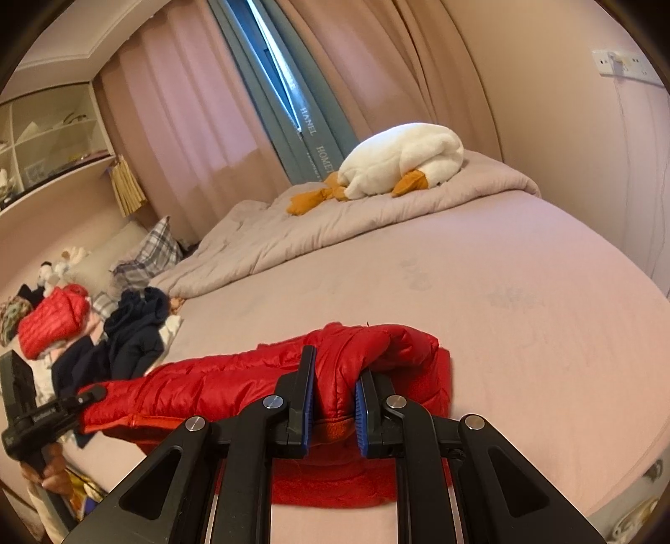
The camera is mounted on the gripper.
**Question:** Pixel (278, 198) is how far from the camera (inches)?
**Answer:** 56.6 in.

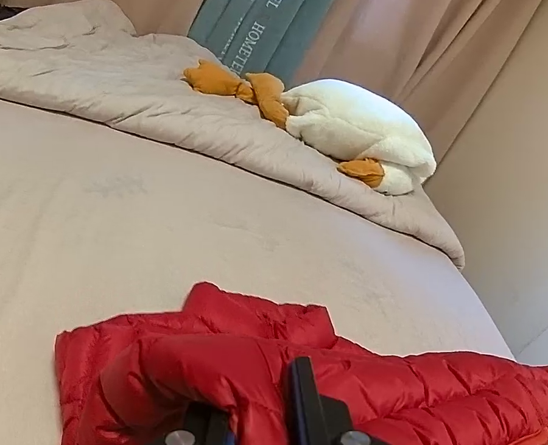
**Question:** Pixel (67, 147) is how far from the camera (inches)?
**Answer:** 23.0 in.

